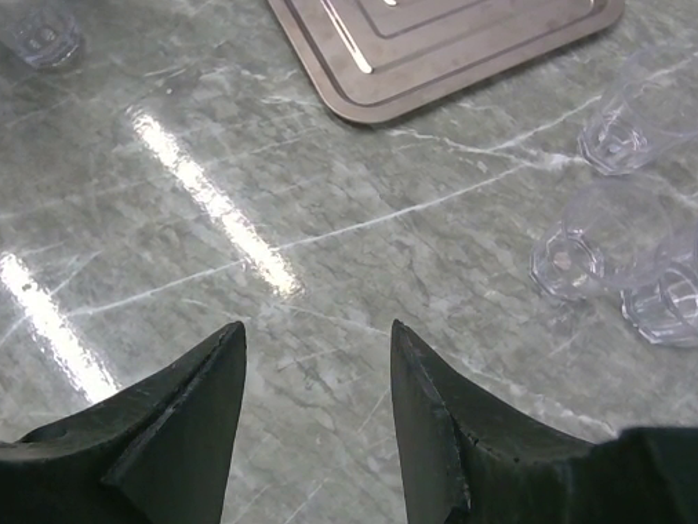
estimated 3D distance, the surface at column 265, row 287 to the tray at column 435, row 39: 23 centimetres
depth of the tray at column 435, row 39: 42 centimetres
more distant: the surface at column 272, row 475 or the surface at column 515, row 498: The surface at column 272, row 475
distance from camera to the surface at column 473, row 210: 38 centimetres
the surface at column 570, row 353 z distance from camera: 36 centimetres
